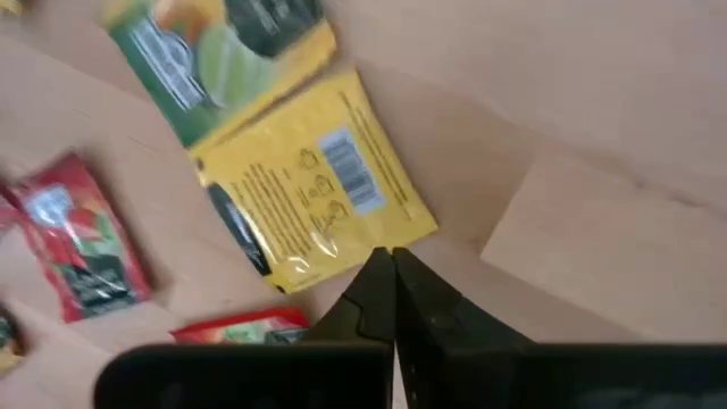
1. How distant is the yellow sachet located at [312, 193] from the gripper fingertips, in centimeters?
4.5
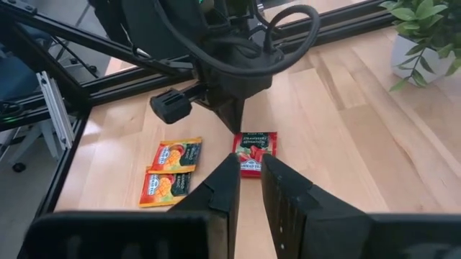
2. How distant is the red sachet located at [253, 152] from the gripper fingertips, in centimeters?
23.2
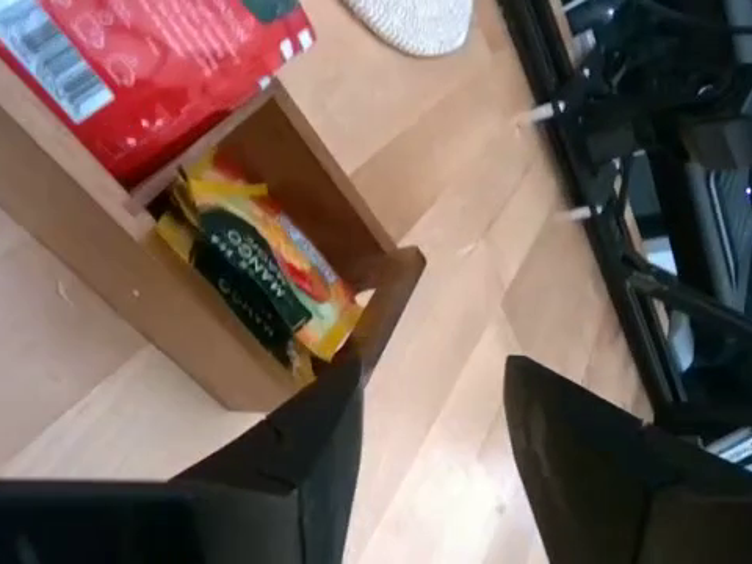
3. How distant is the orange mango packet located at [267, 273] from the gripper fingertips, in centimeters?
5.9
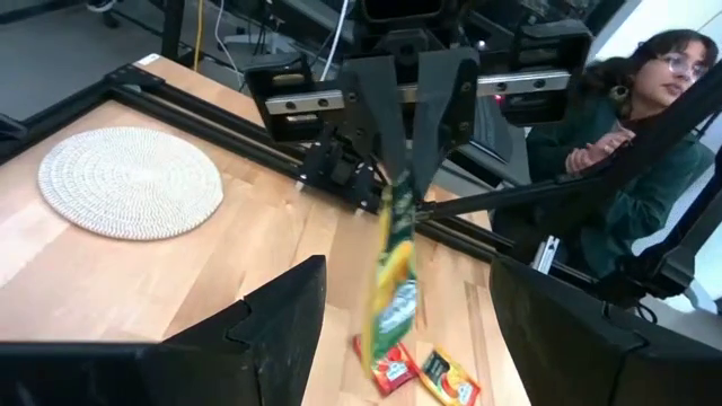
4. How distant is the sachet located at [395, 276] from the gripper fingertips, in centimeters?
2.5
